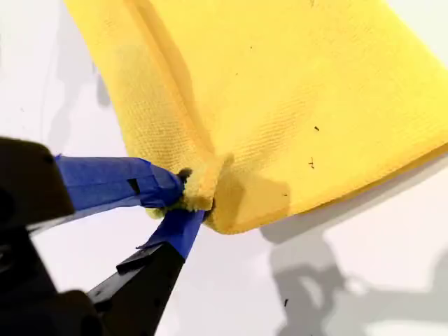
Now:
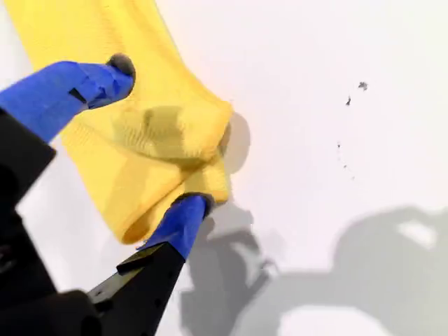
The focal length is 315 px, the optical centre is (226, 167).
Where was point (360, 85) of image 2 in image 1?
out of view
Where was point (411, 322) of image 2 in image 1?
out of view
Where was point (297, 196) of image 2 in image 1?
out of view
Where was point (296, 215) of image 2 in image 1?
out of view
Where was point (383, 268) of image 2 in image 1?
out of view
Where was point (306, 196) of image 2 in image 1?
out of view
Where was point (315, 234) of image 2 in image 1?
out of view
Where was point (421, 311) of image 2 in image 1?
out of view
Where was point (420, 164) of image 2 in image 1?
out of view
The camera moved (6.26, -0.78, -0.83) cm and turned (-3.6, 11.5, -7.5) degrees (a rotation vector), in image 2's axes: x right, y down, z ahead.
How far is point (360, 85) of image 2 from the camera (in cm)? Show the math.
In image 1: out of view, so can't triangulate
Depth by eye ≈ 14.3 cm
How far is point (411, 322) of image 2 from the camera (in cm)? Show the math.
In image 1: out of view, so can't triangulate
Depth by eye ≈ 13.9 cm
